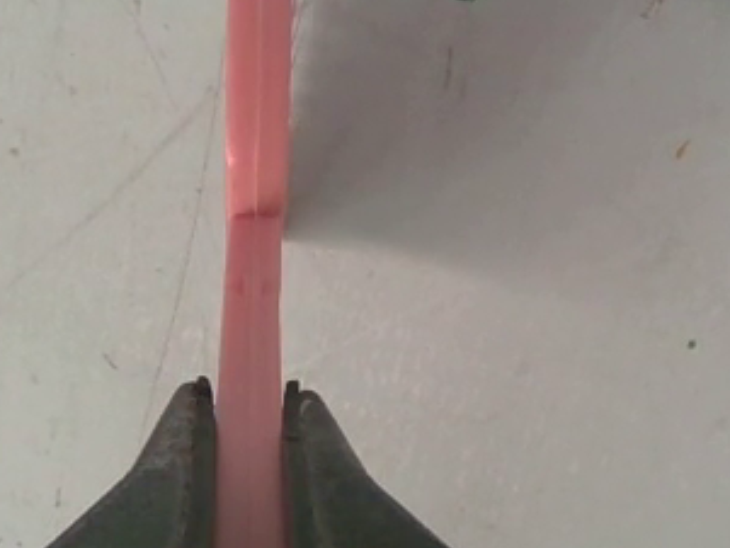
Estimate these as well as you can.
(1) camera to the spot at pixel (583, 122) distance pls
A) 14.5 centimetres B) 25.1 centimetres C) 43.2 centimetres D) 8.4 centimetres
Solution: B)
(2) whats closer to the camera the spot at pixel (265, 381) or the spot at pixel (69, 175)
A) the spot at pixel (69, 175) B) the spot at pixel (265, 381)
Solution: B)
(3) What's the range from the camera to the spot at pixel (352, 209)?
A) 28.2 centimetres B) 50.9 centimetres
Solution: A)
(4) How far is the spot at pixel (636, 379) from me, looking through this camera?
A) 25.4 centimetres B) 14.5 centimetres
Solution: A)
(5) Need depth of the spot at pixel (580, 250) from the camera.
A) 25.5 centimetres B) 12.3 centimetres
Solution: A)
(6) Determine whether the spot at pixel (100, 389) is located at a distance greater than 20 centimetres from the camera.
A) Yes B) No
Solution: A)
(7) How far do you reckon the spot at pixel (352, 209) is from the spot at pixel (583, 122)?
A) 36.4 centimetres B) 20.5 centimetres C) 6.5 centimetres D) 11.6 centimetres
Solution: C)
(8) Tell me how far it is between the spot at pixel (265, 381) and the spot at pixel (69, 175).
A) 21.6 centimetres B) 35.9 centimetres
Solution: A)
